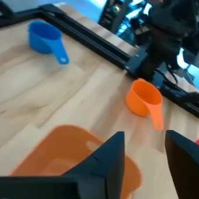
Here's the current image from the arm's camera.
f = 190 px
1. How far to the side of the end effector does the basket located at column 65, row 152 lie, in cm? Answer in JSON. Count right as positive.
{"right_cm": -10.6}
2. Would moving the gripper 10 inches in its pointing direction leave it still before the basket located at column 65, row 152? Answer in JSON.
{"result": false}
